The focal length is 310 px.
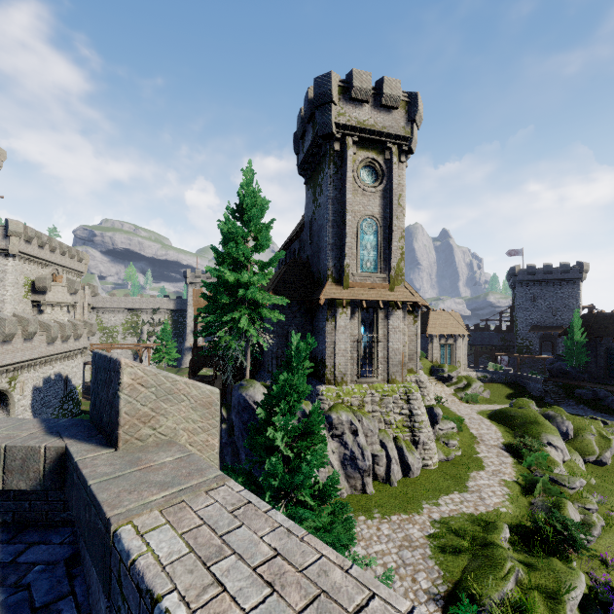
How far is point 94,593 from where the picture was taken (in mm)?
2496

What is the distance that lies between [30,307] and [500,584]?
179 ft

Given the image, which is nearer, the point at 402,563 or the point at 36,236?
the point at 402,563

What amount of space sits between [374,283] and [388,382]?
6.76 m

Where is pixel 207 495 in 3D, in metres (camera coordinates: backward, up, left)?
(-2.59, -1.57, 0.83)

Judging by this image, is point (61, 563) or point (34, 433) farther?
point (34, 433)

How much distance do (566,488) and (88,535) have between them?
24365 millimetres

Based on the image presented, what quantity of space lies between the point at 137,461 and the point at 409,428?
20224mm

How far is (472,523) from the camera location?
48.3 feet

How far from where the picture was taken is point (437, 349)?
141 feet

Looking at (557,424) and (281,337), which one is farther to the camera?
(557,424)

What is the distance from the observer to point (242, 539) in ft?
6.83

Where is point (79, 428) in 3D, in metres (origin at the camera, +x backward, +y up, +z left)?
(-4.00, -1.56, 2.93)

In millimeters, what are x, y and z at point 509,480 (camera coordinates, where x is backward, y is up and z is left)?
(-18790, -10479, -12270)

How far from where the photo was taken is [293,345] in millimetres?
8372

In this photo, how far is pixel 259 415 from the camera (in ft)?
26.3

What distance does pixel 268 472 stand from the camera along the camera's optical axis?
24.4 feet

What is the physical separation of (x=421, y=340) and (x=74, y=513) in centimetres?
4529

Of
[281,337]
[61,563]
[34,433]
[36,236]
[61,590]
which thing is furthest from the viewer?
[36,236]

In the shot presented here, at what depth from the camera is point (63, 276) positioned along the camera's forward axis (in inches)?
1987

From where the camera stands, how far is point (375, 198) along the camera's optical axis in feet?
70.0

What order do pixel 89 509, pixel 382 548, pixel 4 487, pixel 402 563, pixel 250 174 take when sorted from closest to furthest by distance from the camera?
1. pixel 89 509
2. pixel 4 487
3. pixel 402 563
4. pixel 382 548
5. pixel 250 174

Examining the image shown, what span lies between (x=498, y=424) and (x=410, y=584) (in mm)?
19510
